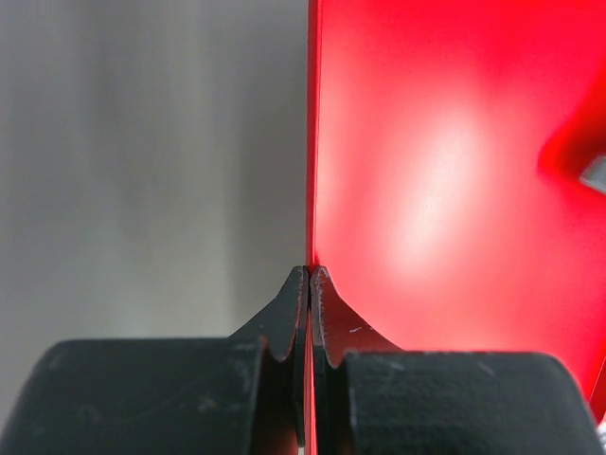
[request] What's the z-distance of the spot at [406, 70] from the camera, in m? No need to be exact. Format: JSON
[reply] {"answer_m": 0.14}
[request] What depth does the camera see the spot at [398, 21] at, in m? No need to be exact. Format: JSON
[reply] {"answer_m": 0.14}
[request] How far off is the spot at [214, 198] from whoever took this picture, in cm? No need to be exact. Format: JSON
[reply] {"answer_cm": 26}
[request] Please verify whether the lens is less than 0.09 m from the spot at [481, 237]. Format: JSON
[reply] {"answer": false}
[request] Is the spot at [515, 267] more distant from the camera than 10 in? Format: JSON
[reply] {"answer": false}
